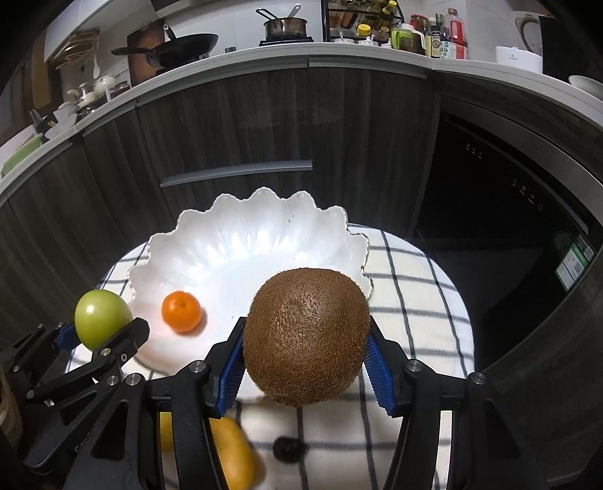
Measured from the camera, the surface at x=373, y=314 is 25.7 centimetres away.
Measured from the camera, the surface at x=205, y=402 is 5.8 centimetres away.
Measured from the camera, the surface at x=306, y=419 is 18.0 centimetres away.
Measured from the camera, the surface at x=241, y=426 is 17.5 centimetres away.
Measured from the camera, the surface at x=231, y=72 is 48.2 centimetres away.
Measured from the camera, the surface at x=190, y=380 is 6.2 centimetres away.
